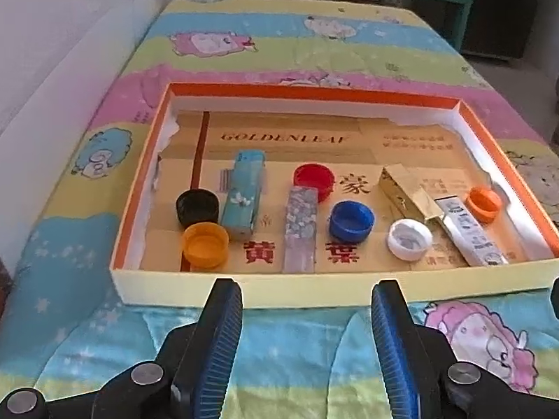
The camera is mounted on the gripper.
Should a centred tool travel away from or towards the left side of the frame to grab the white lighter at [472, 236]?
A. towards
B. away from
=> B.
Because of the white lighter at [472, 236], which side of the frame is the risky lane, right or left?
A. right
B. left
=> A.
If I push the white cap at [411, 239] from its right side, will it move toward the centre or away from the centre of the photo?
A. away from the centre
B. toward the centre
=> B.
Suppose someone pokes the gold box at [413, 194] so it slides right in the picture; does it go away from the centre or toward the centre of the frame?
A. away from the centre
B. toward the centre
=> A.
